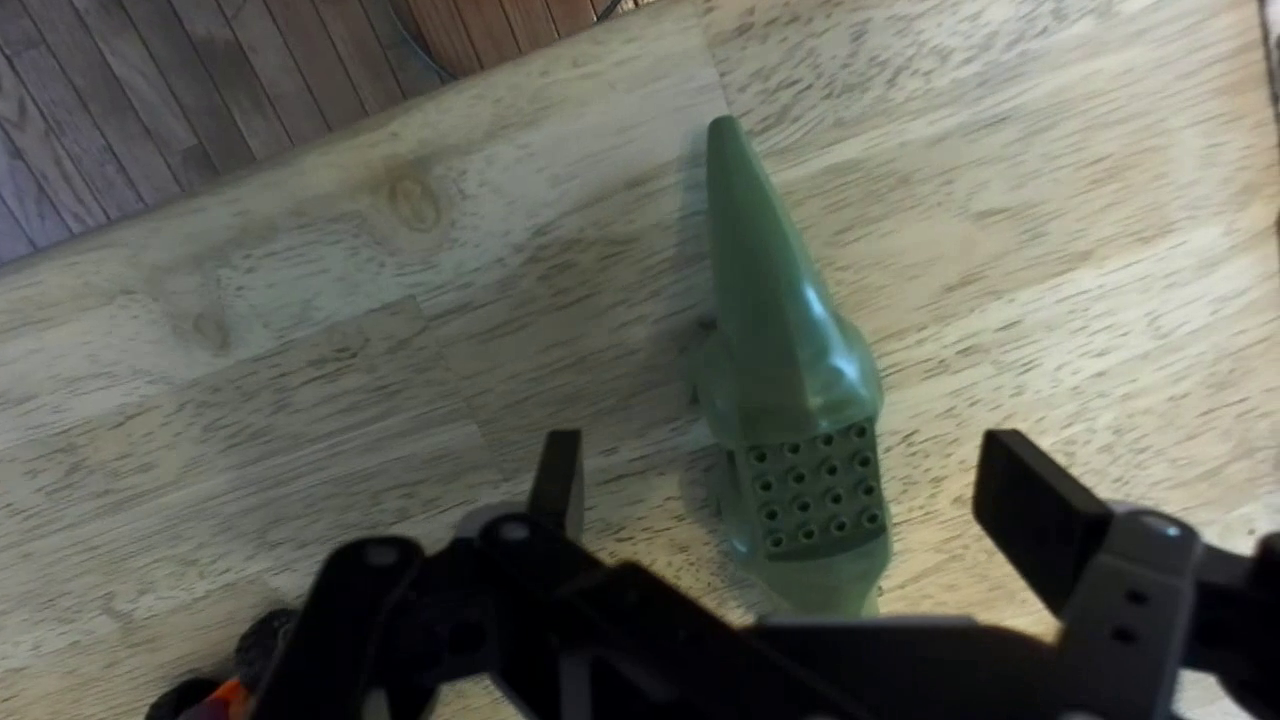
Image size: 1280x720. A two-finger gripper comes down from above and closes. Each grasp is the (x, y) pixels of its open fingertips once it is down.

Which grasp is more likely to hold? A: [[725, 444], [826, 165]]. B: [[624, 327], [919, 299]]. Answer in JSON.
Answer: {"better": "B", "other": "finger_hits_object"}

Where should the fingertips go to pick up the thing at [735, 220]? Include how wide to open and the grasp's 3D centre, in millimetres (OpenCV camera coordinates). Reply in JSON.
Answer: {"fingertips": [[650, 365], [892, 333]], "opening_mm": 65, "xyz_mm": [34, -4, 193]}

